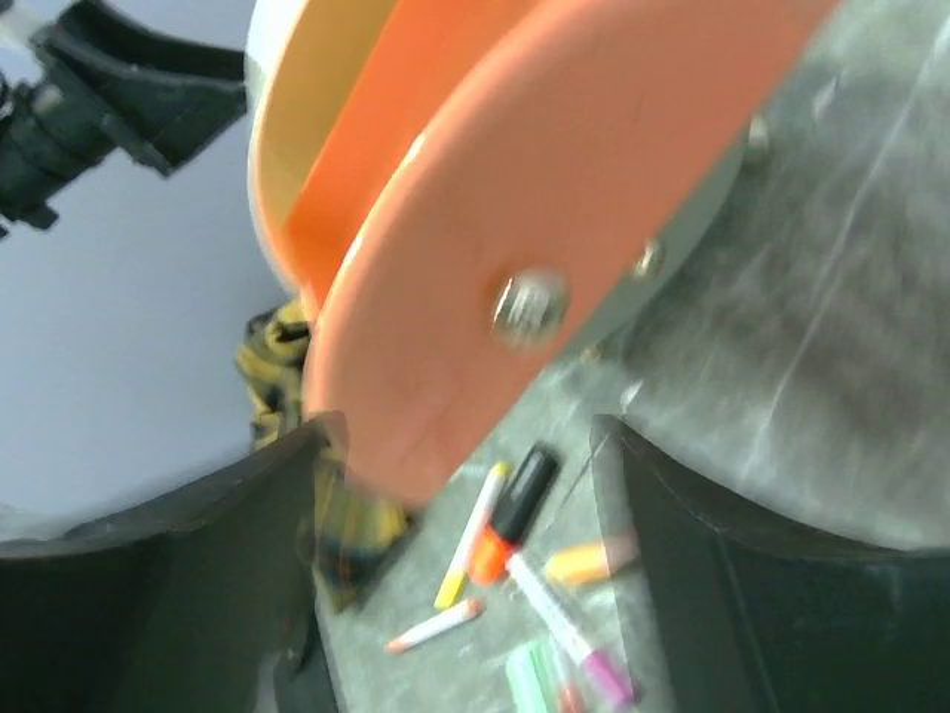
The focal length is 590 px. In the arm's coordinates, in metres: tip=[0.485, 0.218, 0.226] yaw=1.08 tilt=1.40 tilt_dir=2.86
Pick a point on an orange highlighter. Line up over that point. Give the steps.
Orange highlighter: pixel (520, 501)
Going straight down, the gripper lands at: (821, 514)
Offset right in the image ~ -0.190 m
Offset up in the image ~ 0.031 m
Image right, in the arm's axes = (cos(yaw), sin(yaw)) = (cos(1.08), sin(1.08)) = (0.471, 0.882)
Image up, in the arm's axes = (-sin(yaw), cos(yaw)) = (-0.882, 0.471)
Move = offset right * image right + offset up * image up = -0.190 * (0.471, 0.882) + 0.031 * (-0.882, 0.471) = (-0.117, -0.153) m
Goal = tip + move = (0.485, 0.218) + (-0.117, -0.153) = (0.368, 0.065) m
Distance to move = sqrt((-0.117)**2 + (-0.153)**2) = 0.193 m
Lined up already (within 0.02 m)? 0.193 >= 0.02, so no
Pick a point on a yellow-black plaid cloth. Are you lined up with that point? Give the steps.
Yellow-black plaid cloth: pixel (358, 526)
Going straight down, the gripper lands at: (821, 514)
Offset right in the image ~ -0.379 m
Offset up in the image ~ 0.031 m, ignoring height (the point only appears below the landing spot because of the viewpoint)
Image right, in the arm's axes = (cos(yaw), sin(yaw)) = (cos(1.08), sin(1.08)) = (0.471, 0.882)
Image up, in the arm's axes = (-sin(yaw), cos(yaw)) = (-0.882, 0.471)
Move = offset right * image right + offset up * image up = -0.379 * (0.471, 0.882) + 0.031 * (-0.882, 0.471) = (-0.206, -0.320) m
Goal = tip + move = (0.485, 0.218) + (-0.206, -0.320) = (0.279, -0.102) m
Distance to move = sqrt((-0.206)**2 + (-0.320)**2) = 0.381 m
Lined up (within 0.02 m)? 0.381 >= 0.02, so no
